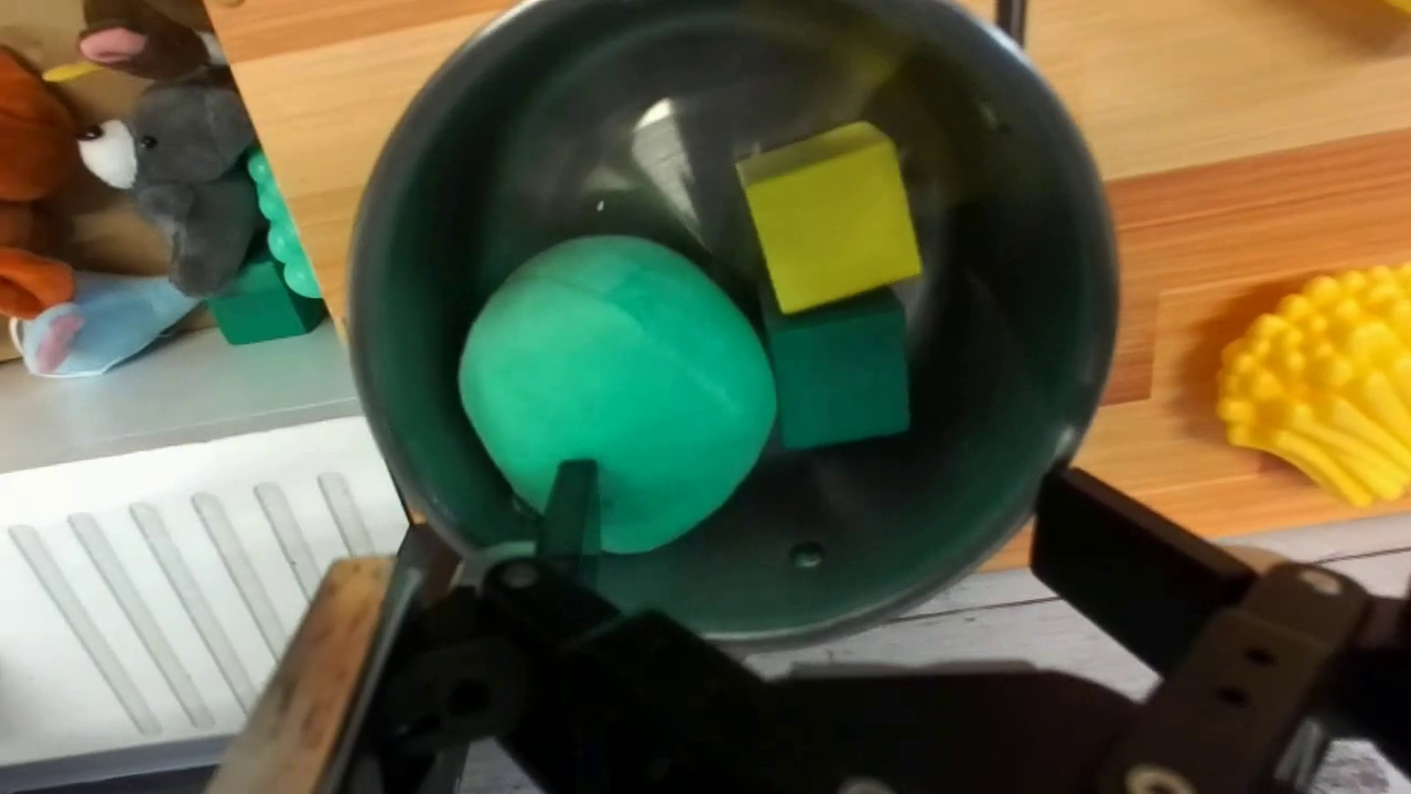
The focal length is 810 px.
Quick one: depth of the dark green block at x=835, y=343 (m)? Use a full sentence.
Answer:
The z-distance from the camera to the dark green block at x=835, y=343 is 0.190 m.
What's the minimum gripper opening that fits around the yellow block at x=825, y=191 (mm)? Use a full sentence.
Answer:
The span of the yellow block at x=825, y=191 from edge to edge is 32 mm.
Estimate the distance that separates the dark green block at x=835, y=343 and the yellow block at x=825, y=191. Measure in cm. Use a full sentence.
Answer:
As the crow flies, the dark green block at x=835, y=343 to the yellow block at x=825, y=191 is 3.6 cm.
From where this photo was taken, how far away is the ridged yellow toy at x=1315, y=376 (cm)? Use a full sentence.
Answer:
In camera coordinates, the ridged yellow toy at x=1315, y=376 has a depth of 18.5 cm.
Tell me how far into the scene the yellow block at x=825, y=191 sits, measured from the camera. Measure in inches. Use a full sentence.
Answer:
The yellow block at x=825, y=191 has a depth from the camera of 6.9 in.
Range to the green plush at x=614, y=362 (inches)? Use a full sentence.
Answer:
The green plush at x=614, y=362 is at a depth of 6.2 in.
